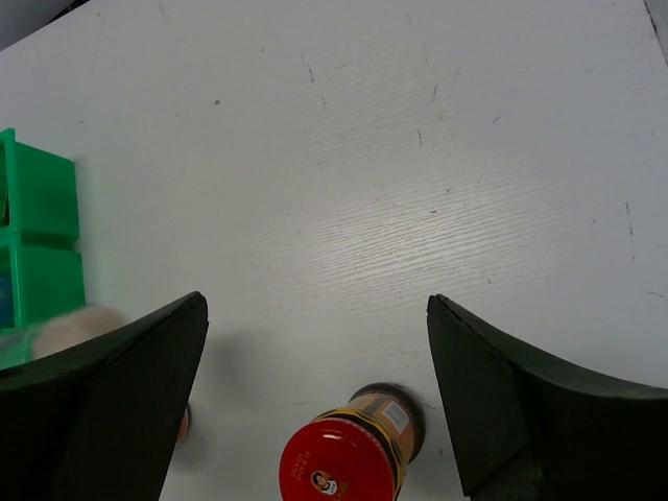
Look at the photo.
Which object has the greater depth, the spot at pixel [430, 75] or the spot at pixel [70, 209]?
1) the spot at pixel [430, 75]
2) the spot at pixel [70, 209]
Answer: 2
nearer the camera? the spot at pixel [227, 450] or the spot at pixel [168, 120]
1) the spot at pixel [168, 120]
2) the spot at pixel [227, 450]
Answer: 2
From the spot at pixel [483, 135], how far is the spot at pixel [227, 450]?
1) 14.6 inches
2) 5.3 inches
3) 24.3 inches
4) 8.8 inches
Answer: 1
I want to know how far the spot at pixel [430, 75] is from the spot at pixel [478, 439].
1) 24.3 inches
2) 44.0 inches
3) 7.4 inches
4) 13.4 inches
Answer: 4
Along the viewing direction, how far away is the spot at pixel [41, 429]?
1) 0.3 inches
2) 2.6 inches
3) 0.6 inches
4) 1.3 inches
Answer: 2
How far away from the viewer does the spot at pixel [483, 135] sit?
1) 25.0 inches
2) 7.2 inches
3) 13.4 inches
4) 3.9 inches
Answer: 3
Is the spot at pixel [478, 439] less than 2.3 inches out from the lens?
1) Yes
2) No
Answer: 2
